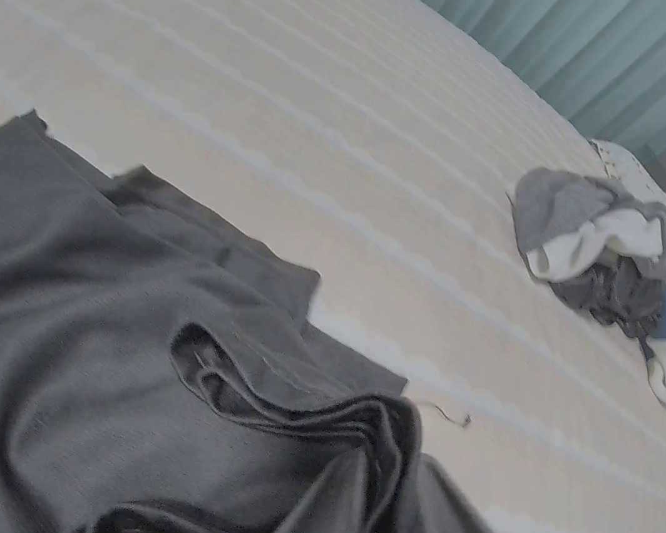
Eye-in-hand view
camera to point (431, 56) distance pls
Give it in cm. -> 55.0 cm.
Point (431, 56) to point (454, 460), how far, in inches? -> 26.0 in.
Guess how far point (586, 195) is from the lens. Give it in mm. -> 304 mm.
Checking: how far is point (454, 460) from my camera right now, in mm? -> 169 mm.
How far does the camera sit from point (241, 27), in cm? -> 32.4 cm.
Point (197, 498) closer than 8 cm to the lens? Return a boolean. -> False
